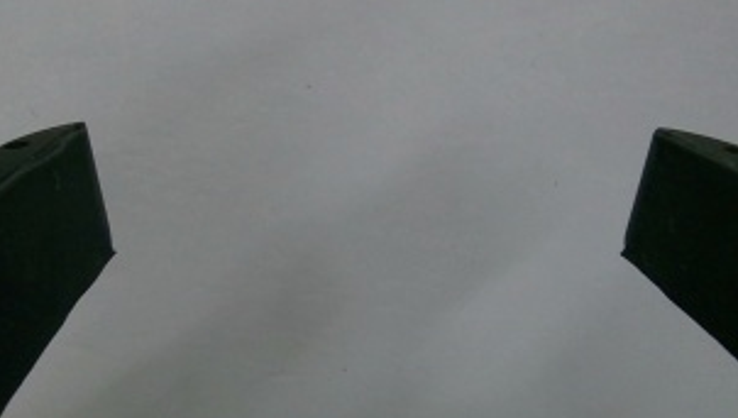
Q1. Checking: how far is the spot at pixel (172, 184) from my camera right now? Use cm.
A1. approx. 15.6 cm

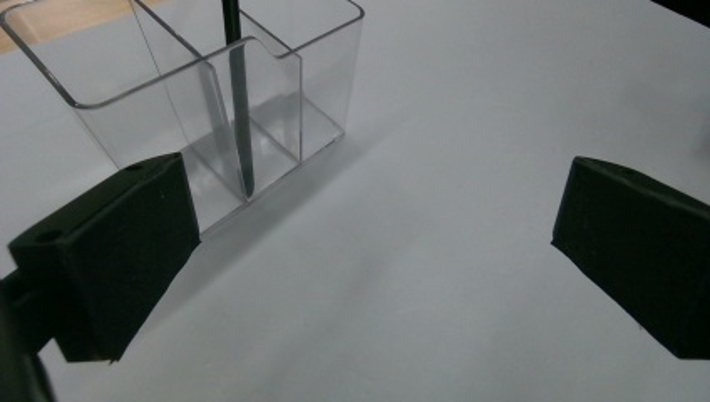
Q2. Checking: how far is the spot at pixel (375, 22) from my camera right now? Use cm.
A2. approx. 32.0 cm

